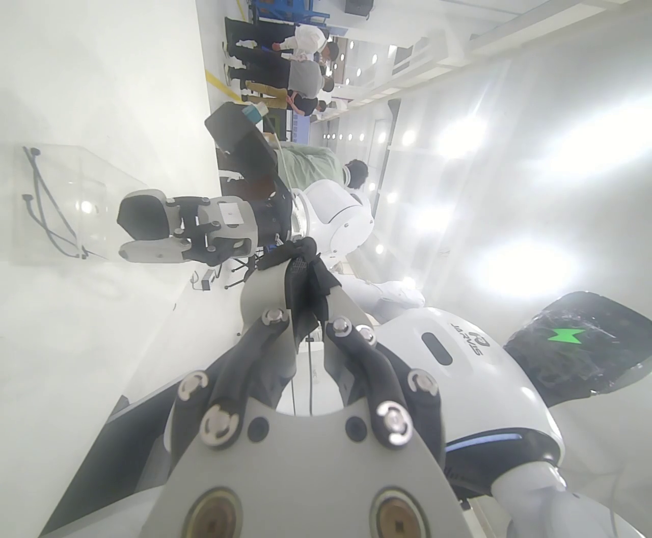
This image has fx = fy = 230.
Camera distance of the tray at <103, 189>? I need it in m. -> 0.26 metres
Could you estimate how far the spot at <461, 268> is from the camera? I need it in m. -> 4.18 metres
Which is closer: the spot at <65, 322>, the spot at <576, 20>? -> the spot at <65, 322>
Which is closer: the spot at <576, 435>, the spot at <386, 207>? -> the spot at <576, 435>
